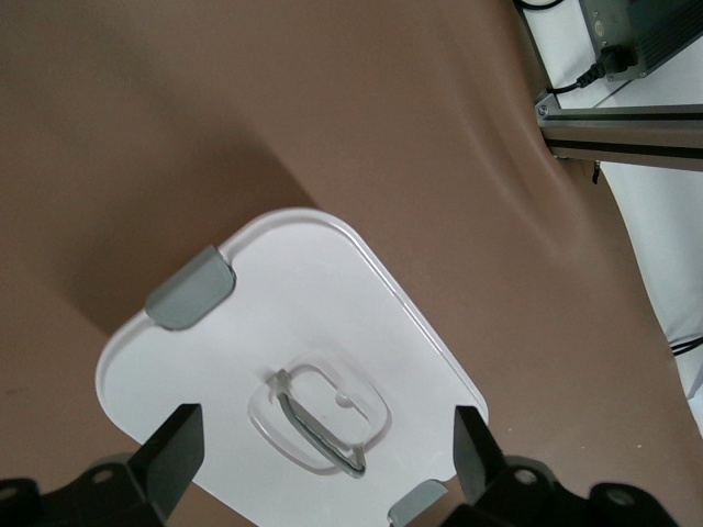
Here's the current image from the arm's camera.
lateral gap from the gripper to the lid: 1.3 cm left.
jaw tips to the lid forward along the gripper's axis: 19.2 cm.
